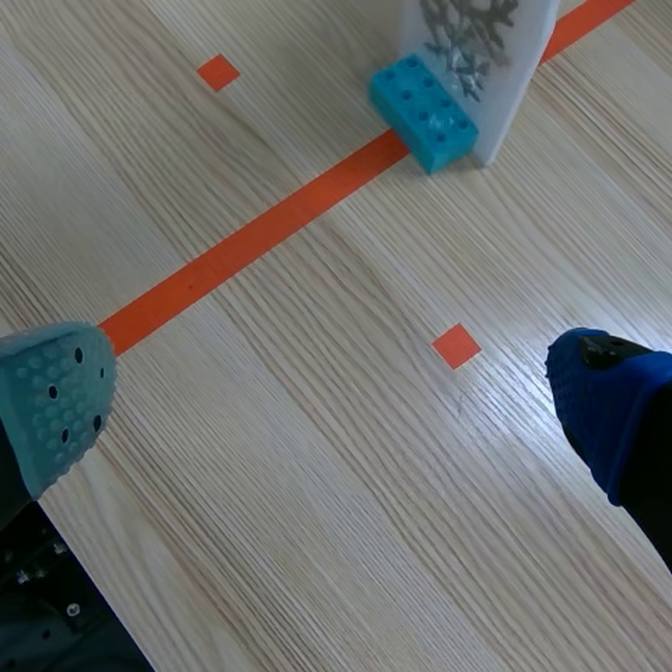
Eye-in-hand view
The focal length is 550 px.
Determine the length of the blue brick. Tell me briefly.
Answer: Around 7 cm, longest side.
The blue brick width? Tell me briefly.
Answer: Just about 4 cm.
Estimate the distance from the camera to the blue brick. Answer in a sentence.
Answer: The camera is 31 cm from the blue brick.
